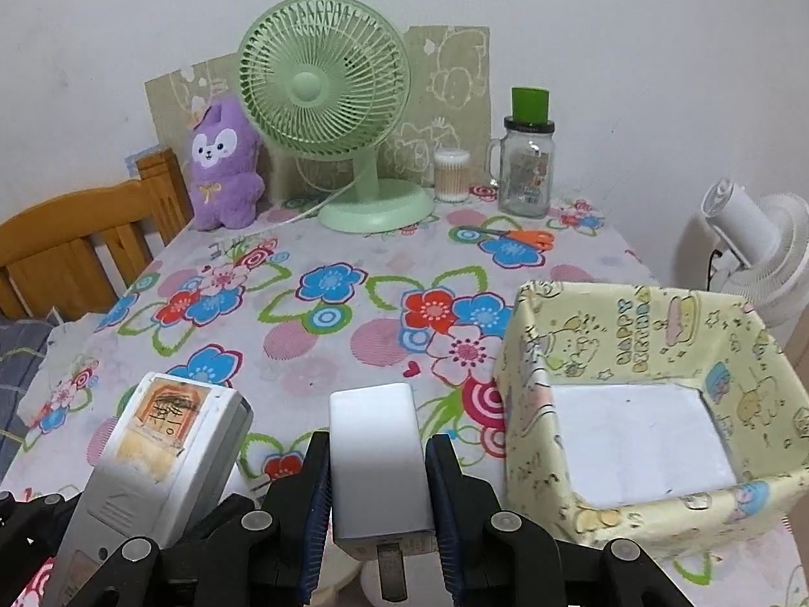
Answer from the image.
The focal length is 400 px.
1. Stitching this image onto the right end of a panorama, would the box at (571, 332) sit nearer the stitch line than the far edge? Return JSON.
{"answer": "no"}
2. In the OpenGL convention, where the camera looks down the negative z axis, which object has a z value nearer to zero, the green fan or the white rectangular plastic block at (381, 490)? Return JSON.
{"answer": "the white rectangular plastic block"}
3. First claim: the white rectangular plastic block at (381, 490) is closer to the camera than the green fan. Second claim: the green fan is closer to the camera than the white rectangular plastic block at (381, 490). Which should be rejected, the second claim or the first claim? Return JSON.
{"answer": "the second claim"}
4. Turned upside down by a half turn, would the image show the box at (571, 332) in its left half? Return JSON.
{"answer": "yes"}
